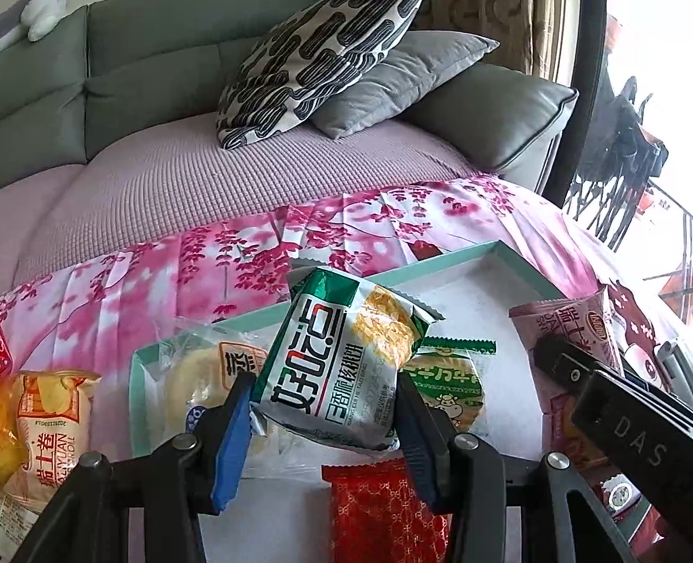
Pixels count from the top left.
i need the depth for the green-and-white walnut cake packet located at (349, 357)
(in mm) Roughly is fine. 114 mm.
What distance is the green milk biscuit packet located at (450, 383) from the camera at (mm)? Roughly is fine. 161 mm.
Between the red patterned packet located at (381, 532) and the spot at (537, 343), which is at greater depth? The spot at (537, 343).
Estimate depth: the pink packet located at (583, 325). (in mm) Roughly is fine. 130 mm.
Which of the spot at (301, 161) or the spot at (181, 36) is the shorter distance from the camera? The spot at (301, 161).
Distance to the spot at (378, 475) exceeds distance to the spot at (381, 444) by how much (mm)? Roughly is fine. 22 mm.
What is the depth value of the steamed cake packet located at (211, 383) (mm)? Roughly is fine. 124 mm.
